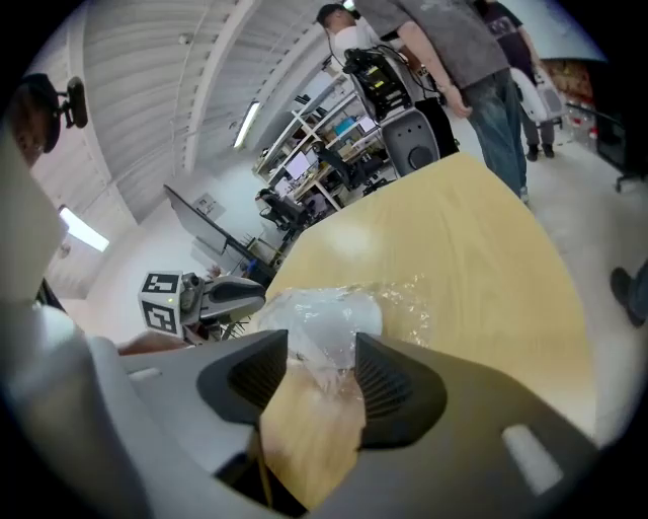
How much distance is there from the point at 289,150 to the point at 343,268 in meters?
3.962

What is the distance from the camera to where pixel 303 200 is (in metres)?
2.661

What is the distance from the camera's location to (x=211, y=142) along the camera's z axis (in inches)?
96.72

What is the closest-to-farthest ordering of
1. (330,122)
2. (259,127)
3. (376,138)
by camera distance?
(376,138) → (330,122) → (259,127)

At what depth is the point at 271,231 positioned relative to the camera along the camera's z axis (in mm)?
3638

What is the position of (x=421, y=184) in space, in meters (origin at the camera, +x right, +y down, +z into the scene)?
(0.212, -0.152, 0.277)

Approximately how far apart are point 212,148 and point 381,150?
3.759 m

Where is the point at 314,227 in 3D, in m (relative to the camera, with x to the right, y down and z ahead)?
(-0.032, -0.111, 0.588)

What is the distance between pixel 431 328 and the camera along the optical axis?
4.83 inches

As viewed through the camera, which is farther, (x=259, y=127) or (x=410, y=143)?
(x=259, y=127)

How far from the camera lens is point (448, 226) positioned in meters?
0.177

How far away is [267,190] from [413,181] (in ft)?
7.919

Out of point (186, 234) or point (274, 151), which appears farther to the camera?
point (274, 151)

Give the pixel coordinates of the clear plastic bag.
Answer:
(411,303)

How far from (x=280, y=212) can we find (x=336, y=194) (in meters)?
1.065

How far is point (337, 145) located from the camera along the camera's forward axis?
2674 millimetres

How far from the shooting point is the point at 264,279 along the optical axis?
2.399 metres

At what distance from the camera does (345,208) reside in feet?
1.598
